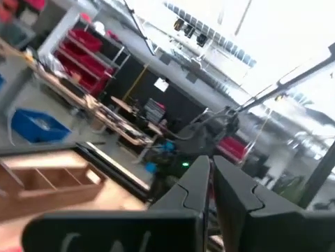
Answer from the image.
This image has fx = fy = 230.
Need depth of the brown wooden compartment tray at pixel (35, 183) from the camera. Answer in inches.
The depth is 18 in.
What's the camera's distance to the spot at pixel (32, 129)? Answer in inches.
Somewhere near 108 in.
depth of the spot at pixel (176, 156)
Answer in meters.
About 0.54 m.
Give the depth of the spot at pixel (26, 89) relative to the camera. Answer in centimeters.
Roughly 292 cm.
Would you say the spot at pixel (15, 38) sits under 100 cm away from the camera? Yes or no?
No
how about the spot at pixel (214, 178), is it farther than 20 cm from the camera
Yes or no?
No
